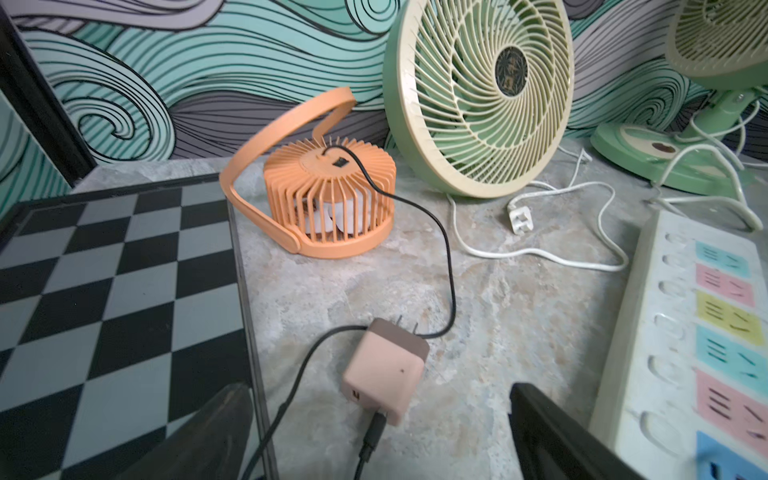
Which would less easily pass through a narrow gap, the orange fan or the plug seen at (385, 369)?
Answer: the orange fan
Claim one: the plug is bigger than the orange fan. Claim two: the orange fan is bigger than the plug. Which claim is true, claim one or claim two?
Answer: claim two
